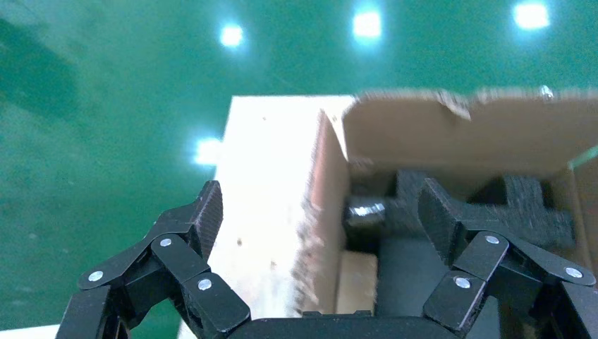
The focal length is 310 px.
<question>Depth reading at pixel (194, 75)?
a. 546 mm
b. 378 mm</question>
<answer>a</answer>
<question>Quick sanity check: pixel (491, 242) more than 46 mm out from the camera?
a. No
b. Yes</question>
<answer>b</answer>
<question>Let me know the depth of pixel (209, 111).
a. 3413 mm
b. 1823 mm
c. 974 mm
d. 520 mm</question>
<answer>d</answer>
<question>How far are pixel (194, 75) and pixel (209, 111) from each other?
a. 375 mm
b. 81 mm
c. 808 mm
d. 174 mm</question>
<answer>b</answer>
